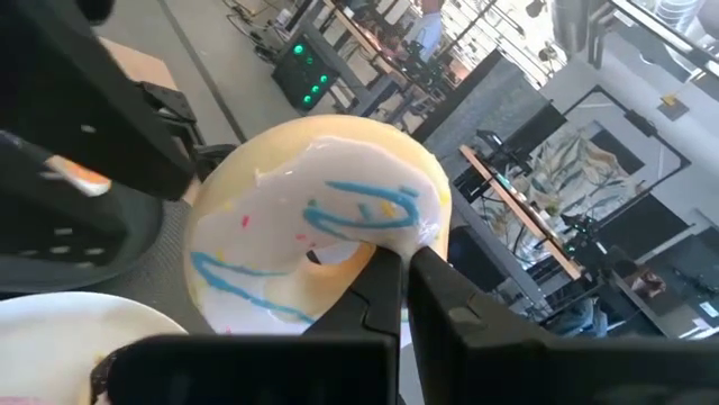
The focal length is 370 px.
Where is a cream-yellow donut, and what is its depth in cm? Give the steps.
Location: (316, 241)
Edge pixels: (186, 281), (432, 155)
Apparent size = sqrt((432 - 186)^2 + (281 - 155)^2) = 276 px
Real size: about 8.0 cm
Depth = focal length * real size / apparent size = 370 * 8.0 / 276 = 10.7 cm
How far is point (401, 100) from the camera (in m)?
3.843
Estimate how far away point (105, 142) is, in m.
0.091
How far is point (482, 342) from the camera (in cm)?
5.5
